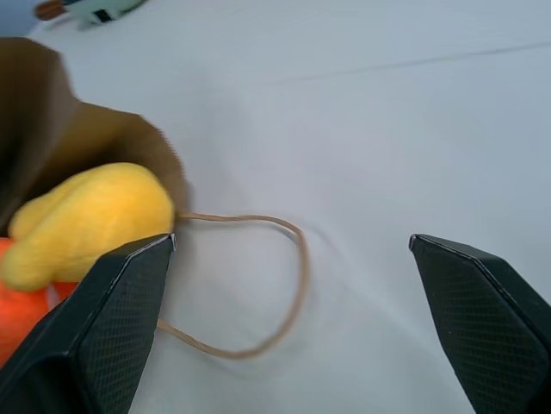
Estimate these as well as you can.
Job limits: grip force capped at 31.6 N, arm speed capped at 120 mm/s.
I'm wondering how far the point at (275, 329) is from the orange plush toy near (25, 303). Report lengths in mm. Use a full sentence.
The vector from the orange plush toy near (25, 303) to the point at (275, 329) has a length of 120 millimeters.

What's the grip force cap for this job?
31.6 N

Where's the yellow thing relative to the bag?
It's at the open mouth of the brown bag, next to something orange.

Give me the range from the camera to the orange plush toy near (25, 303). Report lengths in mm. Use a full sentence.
The camera is separated from the orange plush toy near (25, 303) by 160 millimeters.

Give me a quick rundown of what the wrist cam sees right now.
Two dark, textured gripper fingers are open over a white surface, with nothing between the tips except the surface. On the left, a brown paper bag with a cord handle lies open with soft yellow and orange items at its mouth. A blurry pale green object with a brown end is at the top left.

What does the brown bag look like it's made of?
Brown paper

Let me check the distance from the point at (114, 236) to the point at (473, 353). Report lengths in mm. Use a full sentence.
A straight line from the point at (114, 236) to the point at (473, 353) would be 149 millimeters long.

